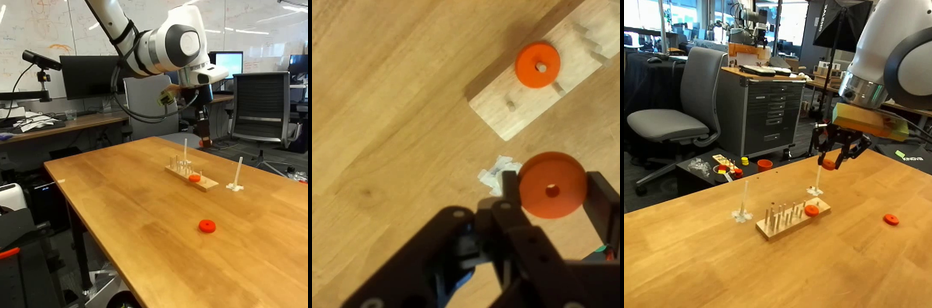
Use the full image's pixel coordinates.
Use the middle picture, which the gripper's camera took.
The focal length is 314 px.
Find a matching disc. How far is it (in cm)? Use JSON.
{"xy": [527, 64], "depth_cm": 25.2}
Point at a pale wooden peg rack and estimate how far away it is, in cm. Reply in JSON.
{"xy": [533, 102], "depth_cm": 28.0}
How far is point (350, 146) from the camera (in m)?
0.29
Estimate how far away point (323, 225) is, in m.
0.33
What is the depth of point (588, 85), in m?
0.29
